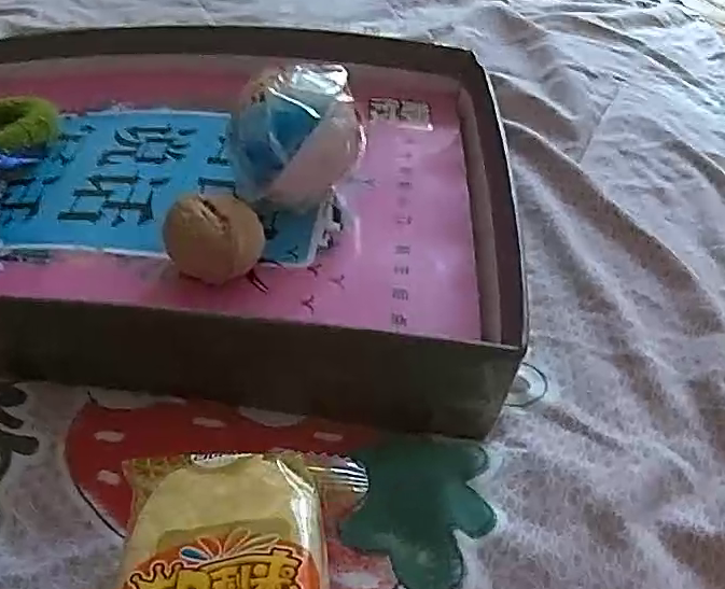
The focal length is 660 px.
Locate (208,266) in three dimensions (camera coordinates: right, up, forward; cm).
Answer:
(-4.9, 1.0, 21.0)

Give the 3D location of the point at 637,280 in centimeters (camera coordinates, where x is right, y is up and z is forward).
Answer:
(11.1, 1.1, 25.3)

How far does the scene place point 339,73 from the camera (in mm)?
247

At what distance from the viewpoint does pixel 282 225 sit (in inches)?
9.93

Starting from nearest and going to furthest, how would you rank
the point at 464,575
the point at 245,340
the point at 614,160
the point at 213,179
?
the point at 464,575, the point at 245,340, the point at 213,179, the point at 614,160

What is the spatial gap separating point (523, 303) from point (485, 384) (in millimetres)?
27

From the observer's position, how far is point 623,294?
246 mm

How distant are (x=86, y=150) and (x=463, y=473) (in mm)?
225

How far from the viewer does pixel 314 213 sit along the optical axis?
25.9 cm

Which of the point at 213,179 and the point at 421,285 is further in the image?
the point at 213,179

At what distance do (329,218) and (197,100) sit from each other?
12.4cm

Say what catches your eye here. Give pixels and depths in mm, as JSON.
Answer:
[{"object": "tray", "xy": [181, 366], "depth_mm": 182}]

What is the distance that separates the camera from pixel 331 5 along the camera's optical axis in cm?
44.5

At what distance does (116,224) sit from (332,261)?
85mm

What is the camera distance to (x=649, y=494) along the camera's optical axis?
0.574ft

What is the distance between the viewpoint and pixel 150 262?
0.230 m

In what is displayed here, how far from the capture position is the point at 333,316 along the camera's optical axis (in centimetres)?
21.5

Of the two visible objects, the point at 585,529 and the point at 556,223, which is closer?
the point at 585,529
